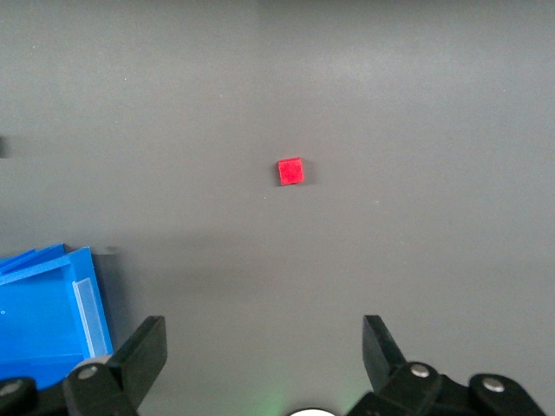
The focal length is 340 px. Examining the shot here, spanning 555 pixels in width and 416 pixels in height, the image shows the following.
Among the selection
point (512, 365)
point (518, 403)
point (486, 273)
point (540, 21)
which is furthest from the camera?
point (512, 365)

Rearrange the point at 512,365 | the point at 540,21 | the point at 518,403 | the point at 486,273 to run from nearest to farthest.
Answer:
1. the point at 518,403
2. the point at 540,21
3. the point at 486,273
4. the point at 512,365

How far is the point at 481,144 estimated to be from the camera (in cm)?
54.6

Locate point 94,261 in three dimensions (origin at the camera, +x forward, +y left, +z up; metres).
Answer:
(0.603, 0.335, -0.094)

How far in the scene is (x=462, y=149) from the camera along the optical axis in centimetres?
54.9

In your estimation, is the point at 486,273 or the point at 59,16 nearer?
the point at 59,16

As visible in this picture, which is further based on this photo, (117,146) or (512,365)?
(512,365)

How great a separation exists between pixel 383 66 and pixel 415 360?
0.536 meters

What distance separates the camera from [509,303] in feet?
1.999

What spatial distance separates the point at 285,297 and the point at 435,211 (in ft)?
0.996

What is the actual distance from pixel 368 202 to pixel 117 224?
0.440 m

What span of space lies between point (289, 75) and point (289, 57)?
0.027 meters

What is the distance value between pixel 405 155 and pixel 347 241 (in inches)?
6.85

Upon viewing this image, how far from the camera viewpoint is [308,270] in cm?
60.2

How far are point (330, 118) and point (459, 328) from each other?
456mm

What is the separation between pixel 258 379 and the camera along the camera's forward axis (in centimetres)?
65.4

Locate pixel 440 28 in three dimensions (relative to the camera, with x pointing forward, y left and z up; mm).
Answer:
(509, -245, 278)

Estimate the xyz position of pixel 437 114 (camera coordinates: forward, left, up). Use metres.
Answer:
(0.537, -0.254, 0.152)

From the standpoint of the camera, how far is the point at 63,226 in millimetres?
590

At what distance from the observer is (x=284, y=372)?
64.9cm

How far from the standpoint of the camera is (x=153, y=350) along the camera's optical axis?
0.138 m

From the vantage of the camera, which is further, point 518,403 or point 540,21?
point 540,21

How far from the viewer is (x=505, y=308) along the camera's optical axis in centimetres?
61.2
